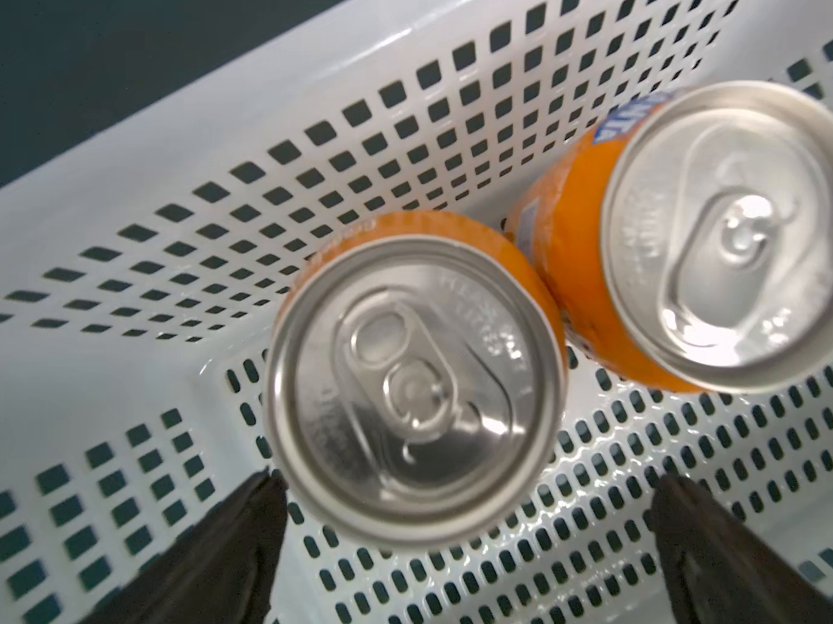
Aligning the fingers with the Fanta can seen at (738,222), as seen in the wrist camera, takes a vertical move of 62 millimetres up.
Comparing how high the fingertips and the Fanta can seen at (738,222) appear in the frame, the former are lower.
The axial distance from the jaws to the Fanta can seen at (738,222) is 5 millimetres.
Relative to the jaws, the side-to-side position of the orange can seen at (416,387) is 9 millimetres left.
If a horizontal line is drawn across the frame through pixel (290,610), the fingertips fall above it.
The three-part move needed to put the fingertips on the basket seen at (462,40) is 2 millimetres left, 89 millimetres up and 46 millimetres forward.
